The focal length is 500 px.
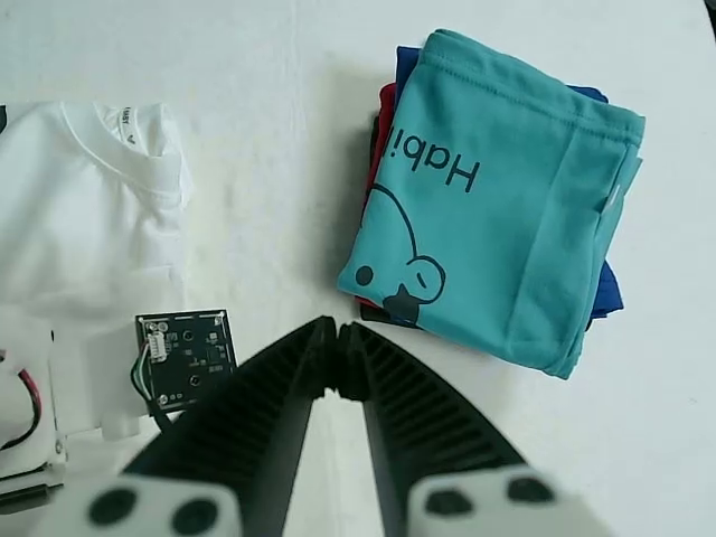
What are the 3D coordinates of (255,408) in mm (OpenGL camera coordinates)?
(-23, -28, -100)

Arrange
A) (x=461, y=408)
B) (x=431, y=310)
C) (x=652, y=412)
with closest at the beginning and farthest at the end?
(x=461, y=408), (x=431, y=310), (x=652, y=412)

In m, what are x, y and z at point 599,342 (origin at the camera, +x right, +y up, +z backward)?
(0.166, -0.053, -0.366)

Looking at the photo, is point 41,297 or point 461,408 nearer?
point 461,408

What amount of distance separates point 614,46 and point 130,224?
412 millimetres

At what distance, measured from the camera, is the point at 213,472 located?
0.083 m

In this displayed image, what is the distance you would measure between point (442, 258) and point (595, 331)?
0.493ft

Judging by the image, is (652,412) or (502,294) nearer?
(502,294)

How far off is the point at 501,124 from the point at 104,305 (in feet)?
0.853

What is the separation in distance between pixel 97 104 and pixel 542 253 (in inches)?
11.72

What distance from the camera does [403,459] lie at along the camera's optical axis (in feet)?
0.286

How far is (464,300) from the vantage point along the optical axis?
294mm

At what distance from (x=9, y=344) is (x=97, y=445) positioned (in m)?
0.078

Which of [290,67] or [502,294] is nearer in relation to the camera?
[502,294]

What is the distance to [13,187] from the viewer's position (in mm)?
307

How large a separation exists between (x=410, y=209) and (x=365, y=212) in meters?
0.026

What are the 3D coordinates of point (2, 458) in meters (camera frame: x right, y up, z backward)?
(-0.201, -0.104, -0.275)

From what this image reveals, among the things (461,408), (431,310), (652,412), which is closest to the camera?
(461,408)

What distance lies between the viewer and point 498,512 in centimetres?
7.2

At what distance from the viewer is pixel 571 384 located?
355 millimetres

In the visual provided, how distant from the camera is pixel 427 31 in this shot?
39.8cm

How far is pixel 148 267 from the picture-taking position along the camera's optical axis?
0.314m

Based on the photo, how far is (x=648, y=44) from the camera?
44.2cm
